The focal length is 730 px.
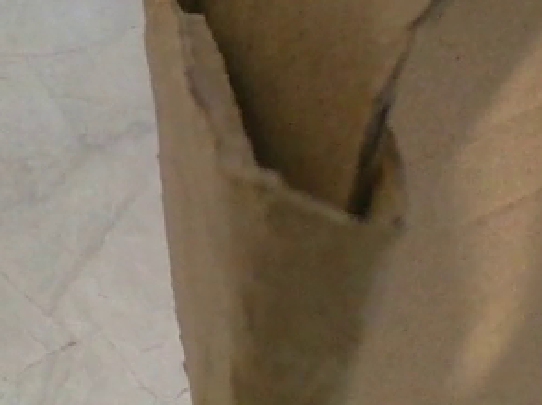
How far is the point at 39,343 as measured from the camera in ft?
0.924

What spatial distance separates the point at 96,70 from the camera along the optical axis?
30.3cm

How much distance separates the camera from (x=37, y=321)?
0.281 m

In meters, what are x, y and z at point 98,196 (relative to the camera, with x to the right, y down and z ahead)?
(-0.073, -0.003, 0.303)

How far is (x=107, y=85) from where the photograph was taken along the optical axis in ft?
1.006

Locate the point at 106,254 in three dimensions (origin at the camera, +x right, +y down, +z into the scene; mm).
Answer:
(-70, 22, 305)

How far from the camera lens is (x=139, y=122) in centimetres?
31.8

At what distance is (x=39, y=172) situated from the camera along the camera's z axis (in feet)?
0.926

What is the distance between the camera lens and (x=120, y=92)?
1.023 ft

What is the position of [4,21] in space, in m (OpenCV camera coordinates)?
(-0.103, -0.070, 0.272)

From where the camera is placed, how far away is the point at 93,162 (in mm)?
301

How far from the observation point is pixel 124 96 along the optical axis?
0.313m
